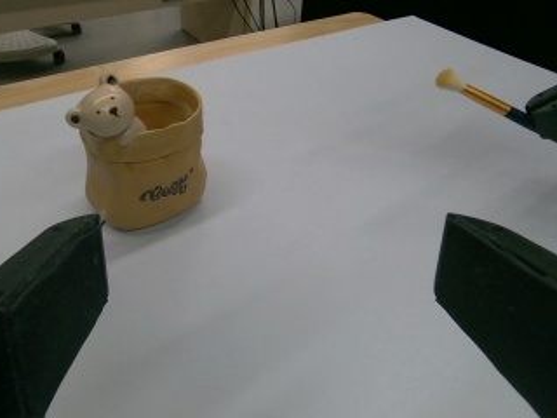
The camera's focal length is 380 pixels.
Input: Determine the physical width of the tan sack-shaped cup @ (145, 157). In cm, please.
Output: Around 7 cm, I'd say.
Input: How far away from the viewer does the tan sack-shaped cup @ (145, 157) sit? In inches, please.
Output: 9 in, roughly.
